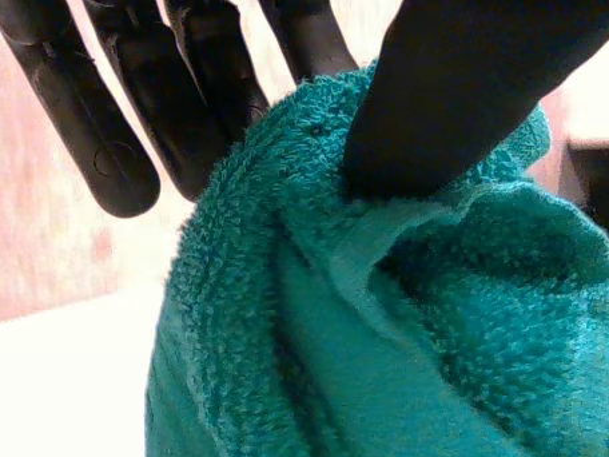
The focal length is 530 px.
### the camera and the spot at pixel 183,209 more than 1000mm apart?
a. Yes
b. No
b

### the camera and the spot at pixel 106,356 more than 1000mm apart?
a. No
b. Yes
a

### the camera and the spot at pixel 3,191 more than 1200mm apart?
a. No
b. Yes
a

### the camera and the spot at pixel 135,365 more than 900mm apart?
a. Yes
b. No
b

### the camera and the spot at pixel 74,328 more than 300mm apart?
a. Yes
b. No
a

